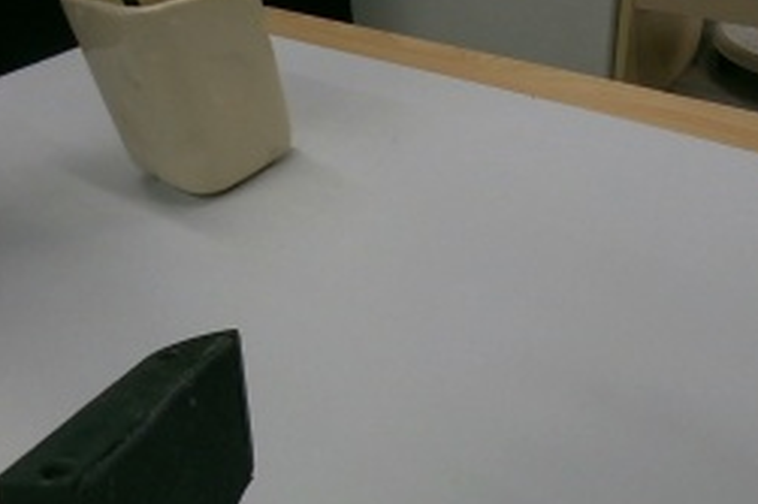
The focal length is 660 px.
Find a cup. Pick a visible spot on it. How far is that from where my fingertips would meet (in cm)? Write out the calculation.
Where the fingertips would meet: at (527, 354), depth ≈ 11.2 cm
Cup: at (179, 76), depth ≈ 33.1 cm
Forward = object depth − fingertip depth = 33.1 − 11.2 = 21.9 cm
Right of the fingertips ≈ -15.9 cm
Down from the fingertips ≈ -12.8 cm
Straight-line distance = √(forward² + right² + down²) = √(21.9² + (-15.9)² + (-12.8)²) = 29.9 cm
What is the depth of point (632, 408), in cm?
25.7
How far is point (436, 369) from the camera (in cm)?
27.6
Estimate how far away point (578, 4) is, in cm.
145.0
